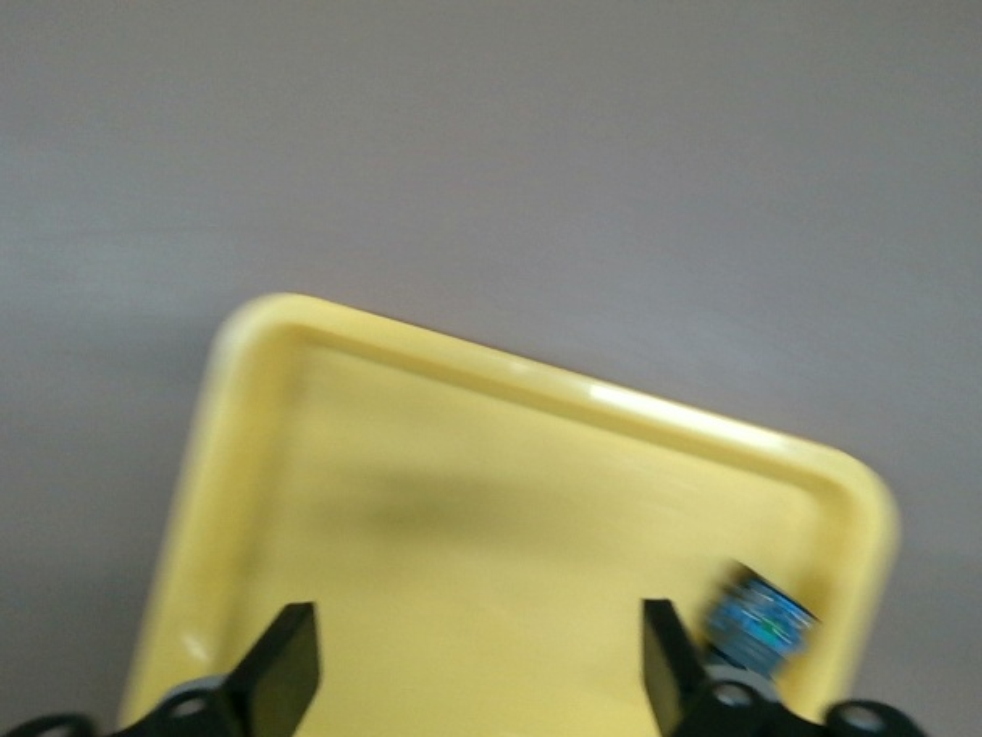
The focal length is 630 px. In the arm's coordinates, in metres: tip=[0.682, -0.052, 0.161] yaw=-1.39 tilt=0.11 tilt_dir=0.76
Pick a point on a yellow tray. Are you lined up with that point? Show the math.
Yellow tray: at (478, 508)
Where the gripper would land: (515, 496)
Offset right in the image ~ -0.020 m
Offset up in the image ~ -0.007 m
Image right, in the arm's axes = (cos(yaw), sin(yaw)) = (cos(-1.39), sin(-1.39)) = (0.180, -0.984)
Image up, in the arm's axes = (-sin(yaw), cos(yaw)) = (0.984, 0.180)
Move = offset right * image right + offset up * image up = -0.020 * (0.180, -0.984) + (-0.007) * (0.984, 0.180) = (-0.010, 0.018) m
Goal = tip + move = (0.682, -0.052) + (-0.010, 0.018) = (0.672, -0.034) m
Length of the move = sqrt((-0.010)**2 + 0.018**2) = 0.021 m
Lined up (within 0.02 m)? 0.021 >= 0.02, so no
